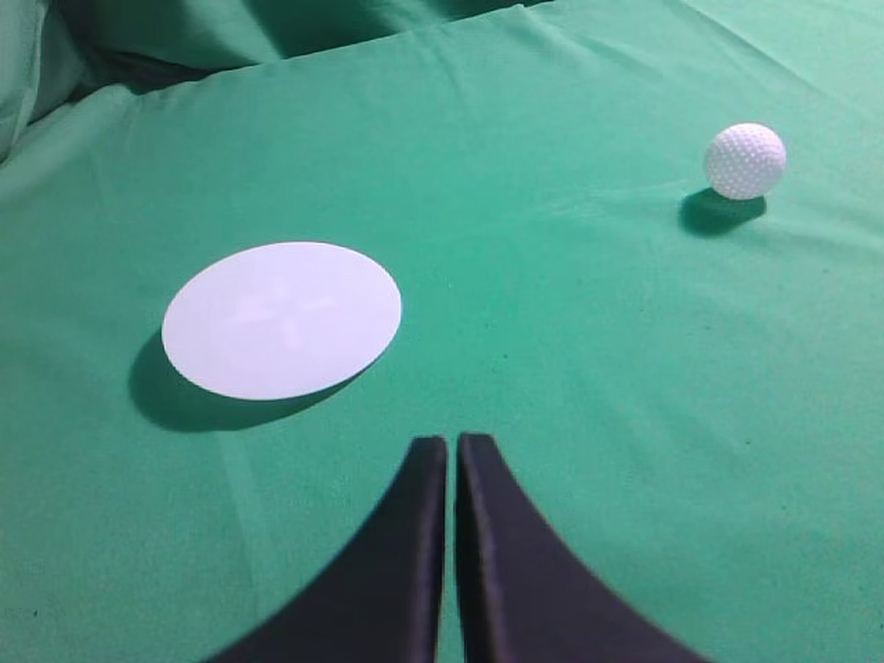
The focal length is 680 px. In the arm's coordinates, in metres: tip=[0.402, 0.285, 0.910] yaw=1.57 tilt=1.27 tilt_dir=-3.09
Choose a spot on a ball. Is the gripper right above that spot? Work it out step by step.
Ball: at (746, 159)
Going straight down, the gripper lands: below the image
Error right in the image: about 0.142 m
Error up in the image: about 0.251 m
Image right, in the arm's axes = (cos(yaw), sin(yaw)) = (cos(1.57), sin(1.57)) = (0.001, 1.000)
Image up, in the arm's axes = (-sin(yaw), cos(yaw)) = (-1.000, 0.001)
Move = error right * image right + error up * image up = 0.142 * (0.001, 1.000) + 0.251 * (-1.000, 0.001) = (-0.251, 0.142) m
Goal = tip + move = (0.402, 0.285) + (-0.251, 0.142) = (0.151, 0.427) m
Distance to move = sqrt((-0.251)^2 + 0.142^2) = 0.288 m
Lined up (within 0.02 m)? 0.288 >= 0.02, so no
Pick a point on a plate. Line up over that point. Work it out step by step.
Plate: at (282, 319)
Going straight down, the gripper lands: below the image
Error right in the image: about -0.103 m
Error up in the image: about 0.192 m
Image right, in the arm's axes = (cos(yaw), sin(yaw)) = (cos(1.57), sin(1.57)) = (0.001, 1.000)
Image up, in the arm's axes = (-sin(yaw), cos(yaw)) = (-1.000, 0.001)
Move = error right * image right + error up * image up = -0.103 * (0.001, 1.000) + 0.192 * (-1.000, 0.001) = (-0.192, -0.103) m
Goal = tip + move = (0.402, 0.285) + (-0.192, -0.103) = (0.210, 0.182) m
Distance to move = sqrt((-0.192)^2 + (-0.103)^2) = 0.218 m
Already lined up (within 0.02 m)? 0.218 >= 0.02, so no
